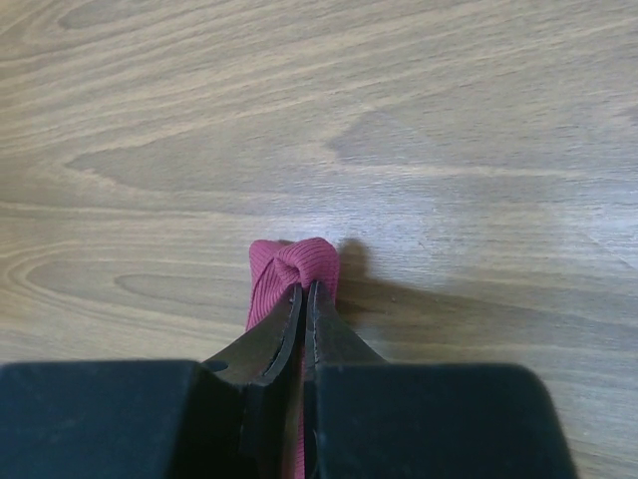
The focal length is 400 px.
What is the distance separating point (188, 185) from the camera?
0.689 ft

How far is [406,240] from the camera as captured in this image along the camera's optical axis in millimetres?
160

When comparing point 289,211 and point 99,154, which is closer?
point 289,211

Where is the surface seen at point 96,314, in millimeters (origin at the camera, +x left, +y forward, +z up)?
(141, 245, -45)

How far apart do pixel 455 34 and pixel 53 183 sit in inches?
10.27

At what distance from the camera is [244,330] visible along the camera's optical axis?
0.640 ft

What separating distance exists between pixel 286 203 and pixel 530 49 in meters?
0.113

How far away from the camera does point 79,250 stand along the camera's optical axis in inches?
9.90

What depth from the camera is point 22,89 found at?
0.277 m

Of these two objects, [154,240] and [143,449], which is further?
[154,240]

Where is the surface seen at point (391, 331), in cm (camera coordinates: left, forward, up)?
(-2.9, 16.3, -3.7)

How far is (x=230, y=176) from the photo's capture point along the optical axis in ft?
0.648

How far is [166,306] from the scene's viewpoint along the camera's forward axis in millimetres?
218

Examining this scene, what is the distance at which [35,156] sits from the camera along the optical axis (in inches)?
10.69

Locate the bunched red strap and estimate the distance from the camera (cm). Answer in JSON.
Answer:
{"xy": [296, 261], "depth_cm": 14.7}

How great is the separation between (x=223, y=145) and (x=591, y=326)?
175mm

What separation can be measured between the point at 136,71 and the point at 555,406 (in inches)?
10.33

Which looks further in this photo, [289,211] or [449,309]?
[289,211]
